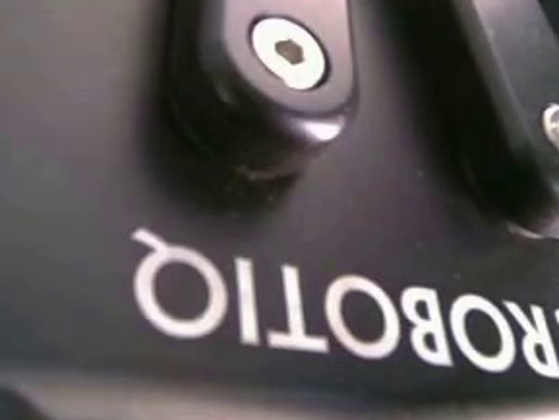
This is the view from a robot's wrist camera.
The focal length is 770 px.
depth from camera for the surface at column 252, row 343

0.065 m

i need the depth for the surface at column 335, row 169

0.079 m

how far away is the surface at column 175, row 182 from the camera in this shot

0.070 m

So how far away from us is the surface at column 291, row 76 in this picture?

0.073 m

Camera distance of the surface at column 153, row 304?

0.063 m

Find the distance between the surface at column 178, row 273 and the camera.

0.065 m

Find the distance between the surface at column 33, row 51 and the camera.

0.070 m

